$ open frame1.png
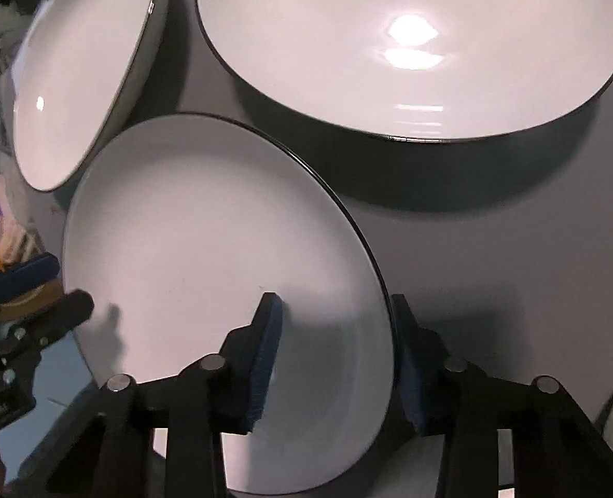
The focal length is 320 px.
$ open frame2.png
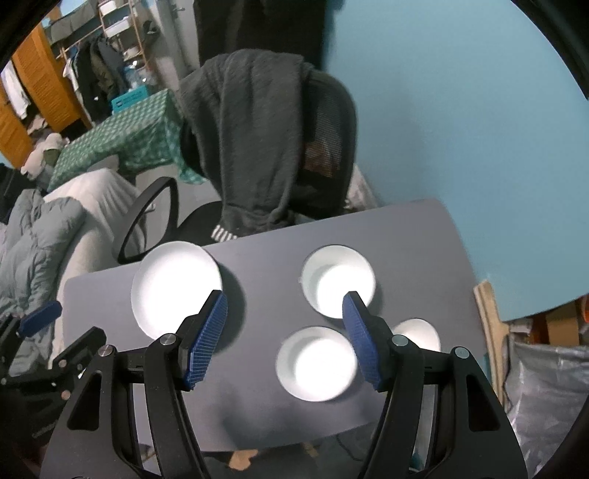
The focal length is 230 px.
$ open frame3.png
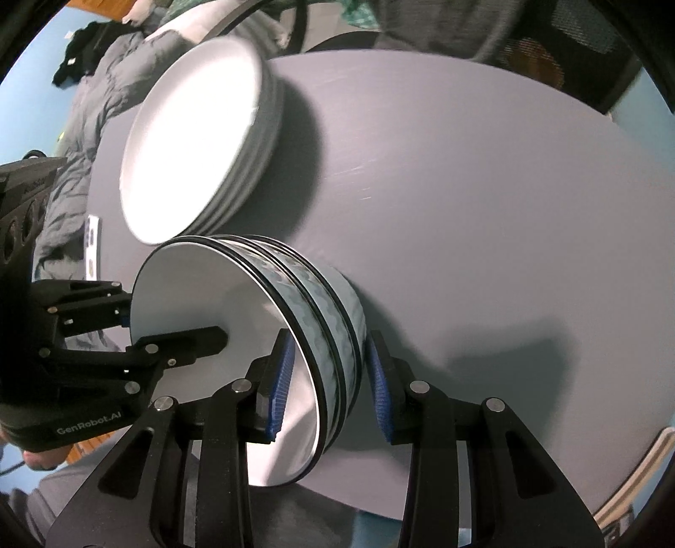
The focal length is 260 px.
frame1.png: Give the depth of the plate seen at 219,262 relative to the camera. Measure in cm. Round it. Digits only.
14
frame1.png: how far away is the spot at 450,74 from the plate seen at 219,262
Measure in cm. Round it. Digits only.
12
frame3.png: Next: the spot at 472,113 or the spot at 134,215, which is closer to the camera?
spot at 472,113
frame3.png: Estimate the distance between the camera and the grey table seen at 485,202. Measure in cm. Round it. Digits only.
12
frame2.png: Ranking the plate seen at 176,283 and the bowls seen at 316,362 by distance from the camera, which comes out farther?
plate
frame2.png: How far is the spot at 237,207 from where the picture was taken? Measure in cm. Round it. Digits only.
62
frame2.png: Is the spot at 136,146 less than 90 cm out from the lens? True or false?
False
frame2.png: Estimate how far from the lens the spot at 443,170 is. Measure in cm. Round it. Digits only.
39
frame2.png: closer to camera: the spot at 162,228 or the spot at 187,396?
spot at 187,396
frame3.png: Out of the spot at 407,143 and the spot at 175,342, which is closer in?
spot at 175,342
